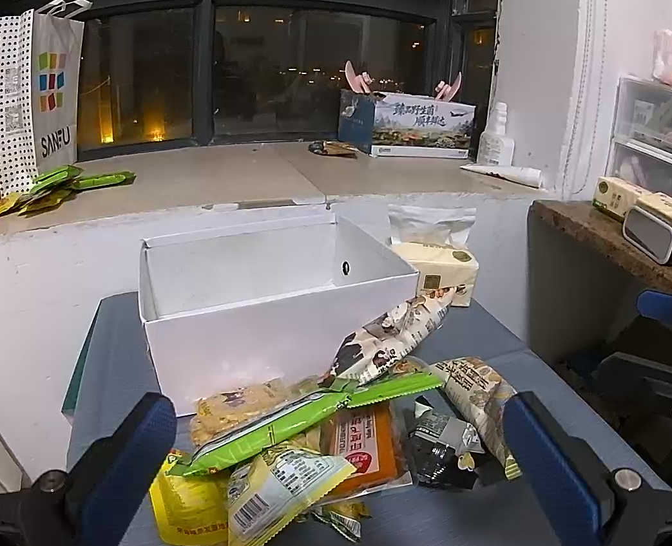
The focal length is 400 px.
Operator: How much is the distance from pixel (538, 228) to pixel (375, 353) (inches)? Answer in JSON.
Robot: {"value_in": 24.9}
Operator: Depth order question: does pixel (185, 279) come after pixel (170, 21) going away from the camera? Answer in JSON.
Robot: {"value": false}
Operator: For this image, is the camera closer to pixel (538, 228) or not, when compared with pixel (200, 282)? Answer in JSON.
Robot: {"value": false}
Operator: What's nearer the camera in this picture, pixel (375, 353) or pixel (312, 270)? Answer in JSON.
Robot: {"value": "pixel (375, 353)"}
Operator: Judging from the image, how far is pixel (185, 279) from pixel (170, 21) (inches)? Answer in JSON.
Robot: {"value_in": 31.1}
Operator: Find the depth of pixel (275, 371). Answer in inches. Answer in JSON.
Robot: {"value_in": 15.5}
